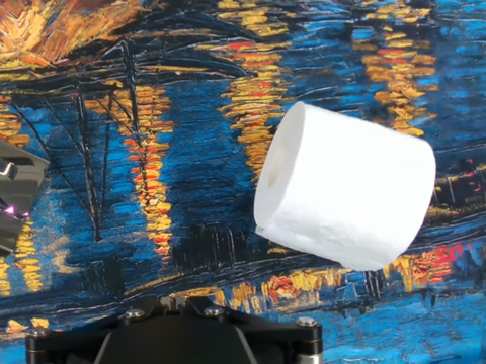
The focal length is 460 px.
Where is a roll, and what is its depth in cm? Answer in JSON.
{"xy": [345, 188], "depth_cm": 34.4}
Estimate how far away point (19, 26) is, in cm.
43.9
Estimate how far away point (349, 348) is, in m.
0.459
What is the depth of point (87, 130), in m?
0.446
